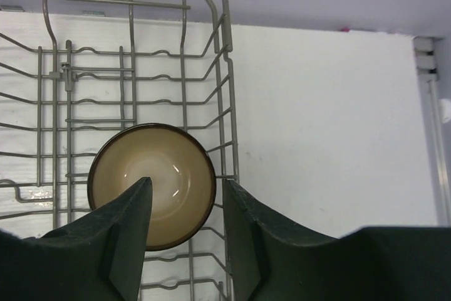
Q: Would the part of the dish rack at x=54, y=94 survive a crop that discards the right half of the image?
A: yes
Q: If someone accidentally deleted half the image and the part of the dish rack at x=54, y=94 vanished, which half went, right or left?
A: left
